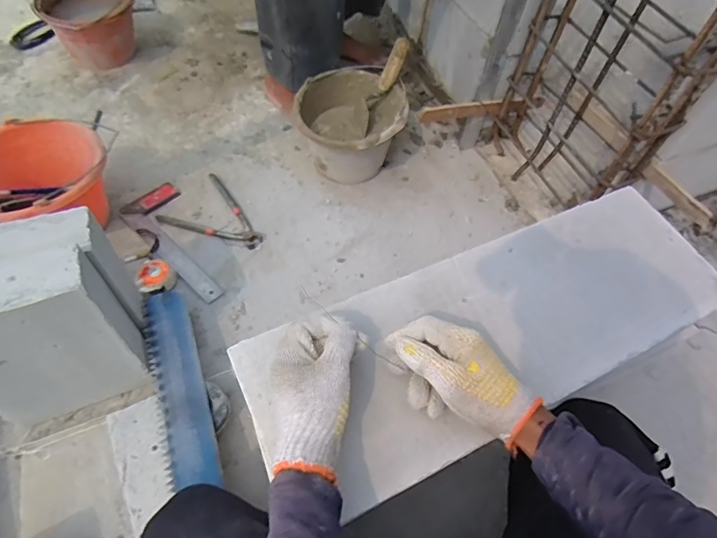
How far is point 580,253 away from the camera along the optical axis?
582 millimetres

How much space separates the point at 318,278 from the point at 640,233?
21.26 inches

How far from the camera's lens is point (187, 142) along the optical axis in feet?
3.545

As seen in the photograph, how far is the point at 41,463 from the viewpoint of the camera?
0.661 metres

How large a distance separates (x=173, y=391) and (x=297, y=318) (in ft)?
0.803

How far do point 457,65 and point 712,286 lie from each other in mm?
780

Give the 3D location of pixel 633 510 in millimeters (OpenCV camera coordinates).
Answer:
(208, 183, 350)

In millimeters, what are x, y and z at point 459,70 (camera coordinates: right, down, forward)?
(245, -479, 1121)

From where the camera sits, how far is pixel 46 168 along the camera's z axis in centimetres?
89.7

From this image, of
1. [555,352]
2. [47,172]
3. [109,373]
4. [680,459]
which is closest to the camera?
[555,352]

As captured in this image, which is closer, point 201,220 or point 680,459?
point 680,459

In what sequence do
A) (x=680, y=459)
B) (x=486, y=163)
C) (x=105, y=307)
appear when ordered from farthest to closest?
1. (x=486, y=163)
2. (x=680, y=459)
3. (x=105, y=307)

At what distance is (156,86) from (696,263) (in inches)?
47.41

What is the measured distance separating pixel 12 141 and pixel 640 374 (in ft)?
3.946

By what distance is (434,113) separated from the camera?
3.262ft

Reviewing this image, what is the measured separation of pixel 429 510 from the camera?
658mm

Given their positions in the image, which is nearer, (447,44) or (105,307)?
(105,307)

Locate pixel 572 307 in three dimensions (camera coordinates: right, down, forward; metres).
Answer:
(0.250, 0.045, 0.541)

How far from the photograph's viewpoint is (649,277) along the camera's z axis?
1.882ft

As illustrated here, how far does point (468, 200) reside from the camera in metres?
1.038

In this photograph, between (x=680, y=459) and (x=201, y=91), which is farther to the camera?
(x=201, y=91)

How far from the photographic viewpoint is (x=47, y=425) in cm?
71.4

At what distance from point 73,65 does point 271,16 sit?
0.585 metres
